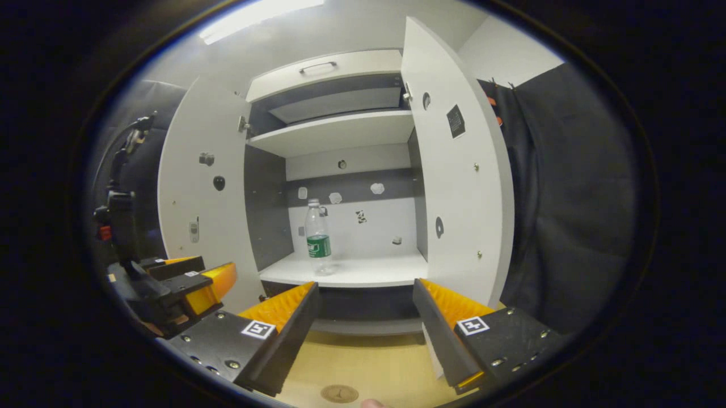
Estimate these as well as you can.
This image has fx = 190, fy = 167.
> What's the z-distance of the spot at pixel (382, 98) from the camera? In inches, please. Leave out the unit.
20.5
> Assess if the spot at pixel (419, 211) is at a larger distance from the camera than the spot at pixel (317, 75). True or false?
True
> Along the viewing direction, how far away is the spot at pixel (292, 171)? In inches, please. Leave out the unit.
26.0
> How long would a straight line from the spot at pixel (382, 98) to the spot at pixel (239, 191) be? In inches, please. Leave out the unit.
22.2
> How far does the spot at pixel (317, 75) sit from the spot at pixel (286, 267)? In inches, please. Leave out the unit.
25.4
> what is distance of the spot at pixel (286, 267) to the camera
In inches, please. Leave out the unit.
19.4
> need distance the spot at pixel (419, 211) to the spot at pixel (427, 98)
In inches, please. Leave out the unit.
15.6
